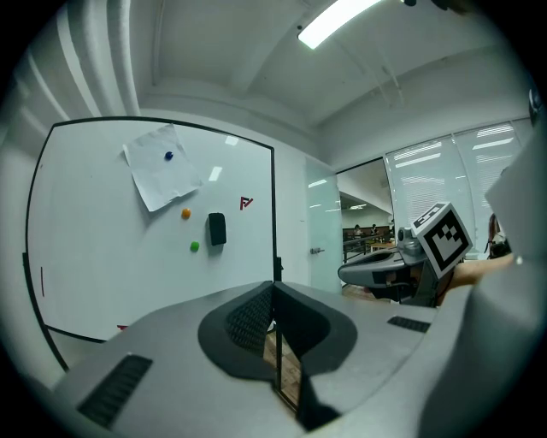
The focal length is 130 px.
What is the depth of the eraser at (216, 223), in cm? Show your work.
True size ≈ 11.0 cm
Edges: (215, 213), (219, 244)
Size in pixels = sqrt((219 - 215)^2 + (244 - 213)^2) = 31 px
Depth = focal length * true size / size in pixels = 130 * 11.0 / 31 = 46.1 cm
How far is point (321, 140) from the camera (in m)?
2.501
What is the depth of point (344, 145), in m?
2.104
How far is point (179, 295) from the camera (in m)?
0.359
